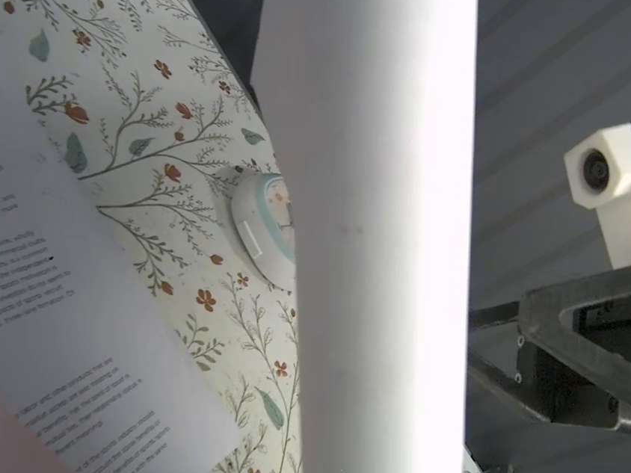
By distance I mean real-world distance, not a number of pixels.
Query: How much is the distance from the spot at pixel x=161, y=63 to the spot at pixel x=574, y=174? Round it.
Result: Close to 15in.
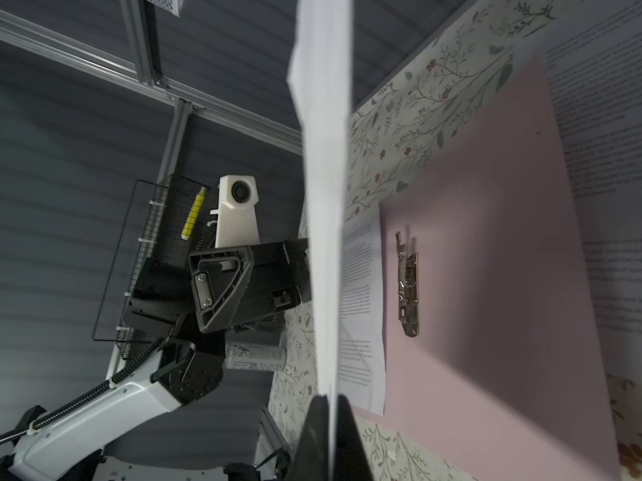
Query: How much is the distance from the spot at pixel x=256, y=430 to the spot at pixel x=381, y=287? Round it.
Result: Close to 25in.
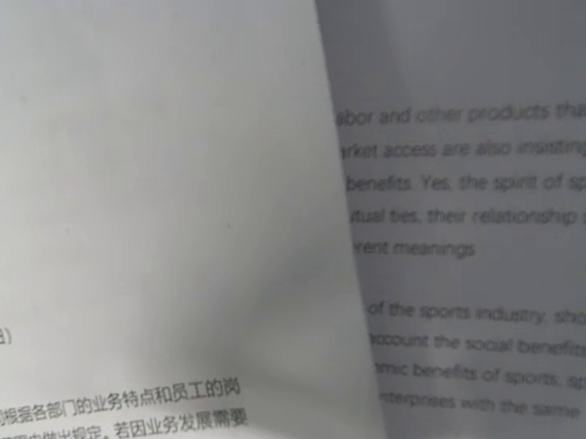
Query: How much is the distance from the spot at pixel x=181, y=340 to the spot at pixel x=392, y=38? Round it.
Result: Close to 3in.
